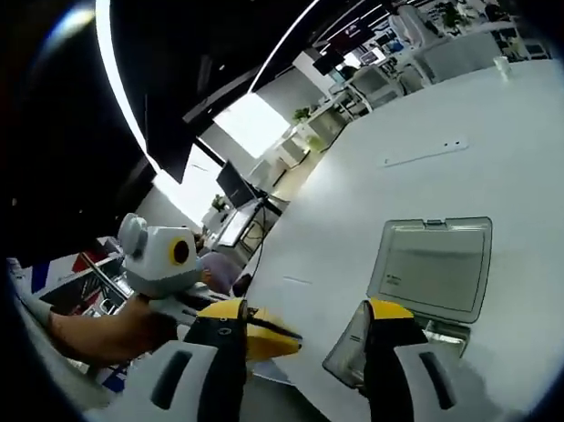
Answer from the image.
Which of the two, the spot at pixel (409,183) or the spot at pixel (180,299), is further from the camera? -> the spot at pixel (409,183)
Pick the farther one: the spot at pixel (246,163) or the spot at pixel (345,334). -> the spot at pixel (246,163)
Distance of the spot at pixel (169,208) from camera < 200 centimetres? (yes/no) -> no
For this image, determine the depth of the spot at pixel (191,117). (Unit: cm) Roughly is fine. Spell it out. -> three hundred fifty-two centimetres
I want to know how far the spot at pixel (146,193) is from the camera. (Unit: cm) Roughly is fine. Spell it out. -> three hundred fifty-three centimetres
